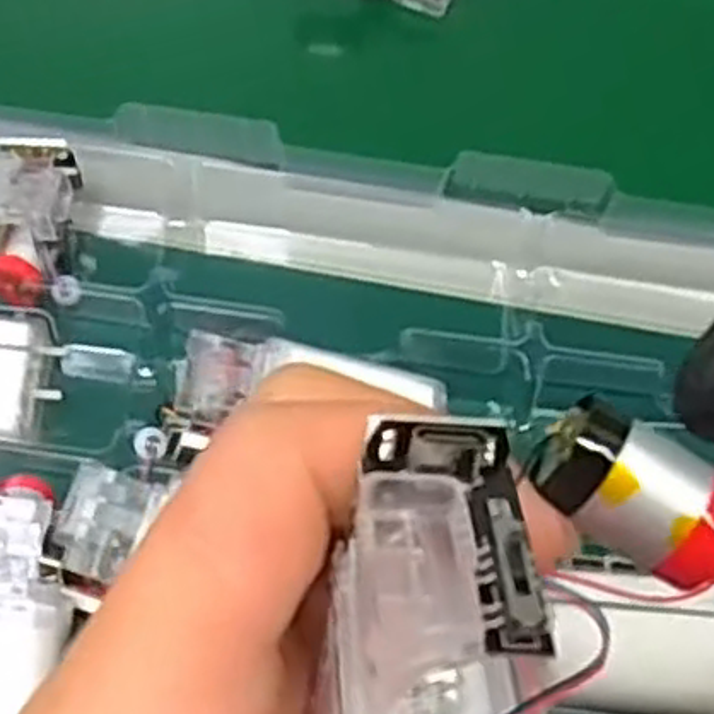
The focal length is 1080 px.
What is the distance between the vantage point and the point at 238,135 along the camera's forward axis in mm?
373

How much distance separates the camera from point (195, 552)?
126 mm

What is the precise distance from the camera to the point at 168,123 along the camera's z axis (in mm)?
369

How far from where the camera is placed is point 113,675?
119mm

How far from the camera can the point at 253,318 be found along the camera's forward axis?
331mm

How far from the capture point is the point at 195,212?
36.4 centimetres

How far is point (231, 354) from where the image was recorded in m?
0.31

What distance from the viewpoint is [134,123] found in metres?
0.37
